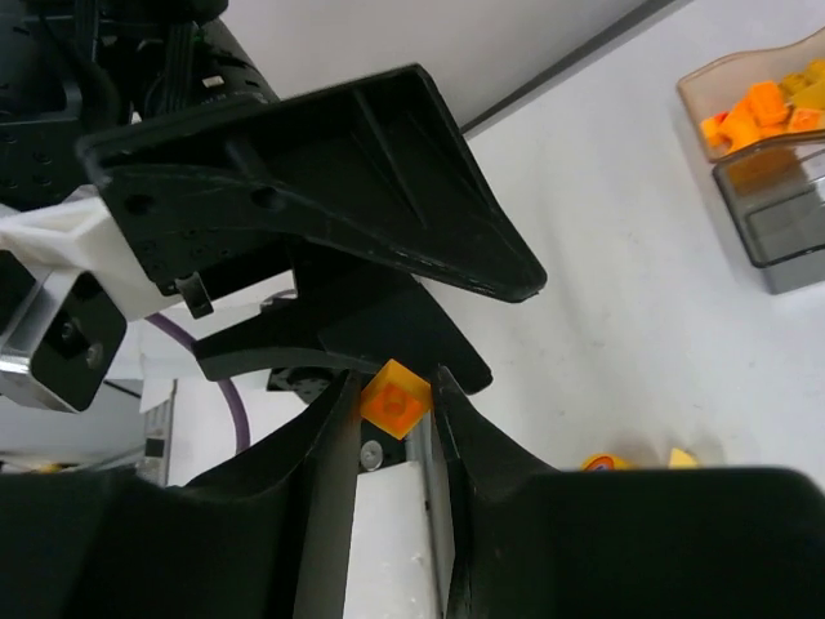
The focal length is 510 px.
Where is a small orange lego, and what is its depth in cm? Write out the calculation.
Location: (395, 400)
Endpoints: (378, 427), (414, 373)
Span in pixels = √((414 - 378)² + (427 - 373)²) = 65 px
Actual span ≈ 1.9 cm
Depth = focal length · actual span / span in pixels = 510 · 1.9 / 65 = 14.9 cm
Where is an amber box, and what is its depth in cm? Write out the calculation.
Location: (762, 111)
Endpoints: (755, 84), (781, 124)
Span in pixels = √((781 - 755)² + (124 - 84)²) = 48 px
Actual span ≈ 3.6 cm
Depth = focal length · actual span / span in pixels = 510 · 3.6 / 48 = 38.2 cm
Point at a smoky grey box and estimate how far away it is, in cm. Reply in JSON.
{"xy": [780, 226], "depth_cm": 35.5}
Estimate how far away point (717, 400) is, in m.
0.35
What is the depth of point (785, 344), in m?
0.33
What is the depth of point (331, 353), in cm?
20.4
